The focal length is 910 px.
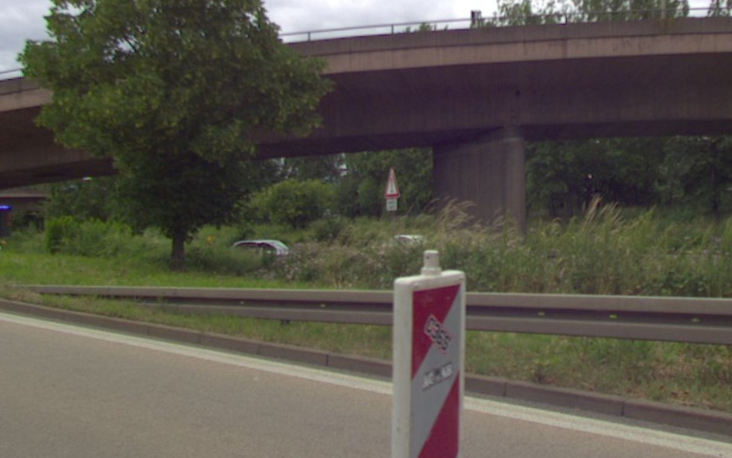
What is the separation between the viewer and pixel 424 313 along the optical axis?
26.3ft

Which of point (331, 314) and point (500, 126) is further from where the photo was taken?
point (500, 126)

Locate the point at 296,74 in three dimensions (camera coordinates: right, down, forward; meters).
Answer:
(-1.48, -3.28, 19.86)

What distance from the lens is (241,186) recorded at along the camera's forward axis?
19.7 metres

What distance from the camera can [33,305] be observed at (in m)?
12.4

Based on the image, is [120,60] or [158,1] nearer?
[158,1]

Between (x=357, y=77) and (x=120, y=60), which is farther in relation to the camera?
(x=357, y=77)

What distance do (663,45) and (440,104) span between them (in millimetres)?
8825

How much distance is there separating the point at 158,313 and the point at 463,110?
2498 centimetres

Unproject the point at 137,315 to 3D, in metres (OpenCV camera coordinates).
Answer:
(-2.61, 0.96, 10.79)

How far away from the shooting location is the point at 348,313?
8.71 m

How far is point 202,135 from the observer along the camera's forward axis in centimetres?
1944

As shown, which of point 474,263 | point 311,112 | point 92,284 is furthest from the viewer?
point 311,112

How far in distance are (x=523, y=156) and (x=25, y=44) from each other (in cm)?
1977

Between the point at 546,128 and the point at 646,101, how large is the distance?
156 inches

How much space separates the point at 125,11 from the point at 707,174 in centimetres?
4349

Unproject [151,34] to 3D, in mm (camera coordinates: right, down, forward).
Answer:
(-4050, -3631, 17547)

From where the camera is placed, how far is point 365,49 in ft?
102

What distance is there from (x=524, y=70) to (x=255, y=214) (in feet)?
48.9

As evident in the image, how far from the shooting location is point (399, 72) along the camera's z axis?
3172 cm

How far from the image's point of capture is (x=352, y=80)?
1285 inches

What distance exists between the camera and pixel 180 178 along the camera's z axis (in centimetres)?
1925

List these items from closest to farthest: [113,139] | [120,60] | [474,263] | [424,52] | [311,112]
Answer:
[474,263] → [113,139] → [311,112] → [120,60] → [424,52]
